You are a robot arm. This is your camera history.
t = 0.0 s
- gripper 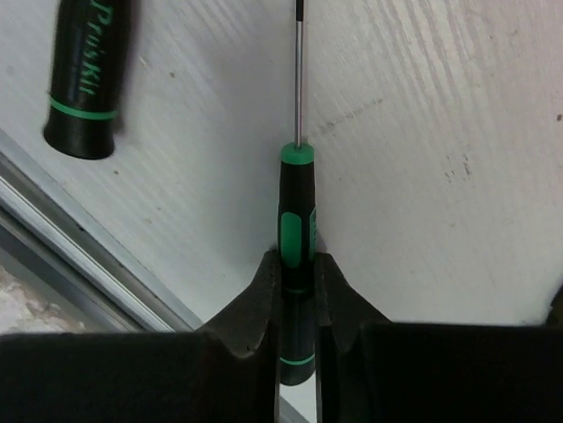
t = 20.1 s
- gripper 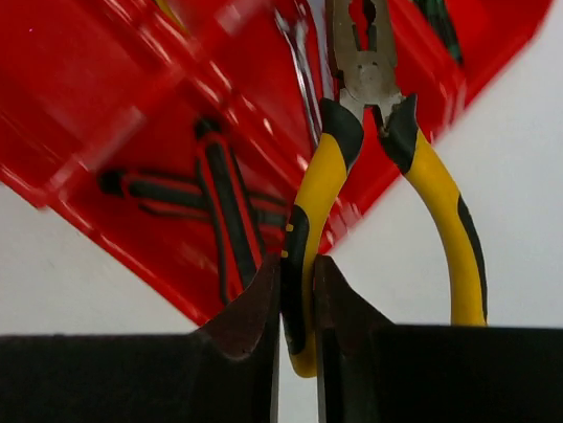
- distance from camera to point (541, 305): 44 cm
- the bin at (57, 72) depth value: 29 cm
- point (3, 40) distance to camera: 28 cm
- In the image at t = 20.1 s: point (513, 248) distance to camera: 42 cm
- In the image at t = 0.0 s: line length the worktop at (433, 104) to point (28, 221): 14 cm
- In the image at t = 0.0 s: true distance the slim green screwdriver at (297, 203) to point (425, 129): 4 cm
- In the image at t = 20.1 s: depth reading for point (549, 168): 41 cm
